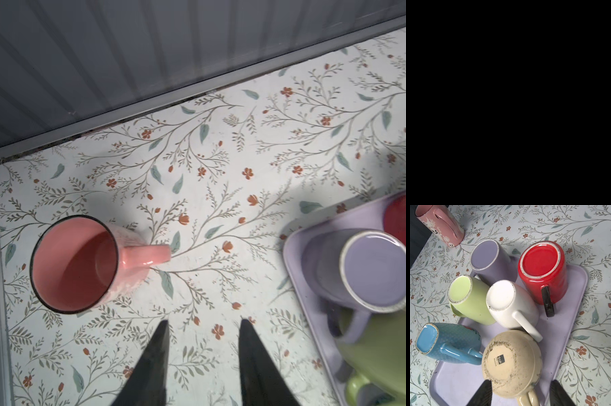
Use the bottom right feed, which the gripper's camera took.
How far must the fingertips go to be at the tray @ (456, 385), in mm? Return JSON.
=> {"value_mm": 269}
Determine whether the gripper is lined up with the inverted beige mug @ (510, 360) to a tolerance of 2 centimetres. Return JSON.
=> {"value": false}
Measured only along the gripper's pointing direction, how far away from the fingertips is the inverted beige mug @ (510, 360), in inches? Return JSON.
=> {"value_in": 2.7}
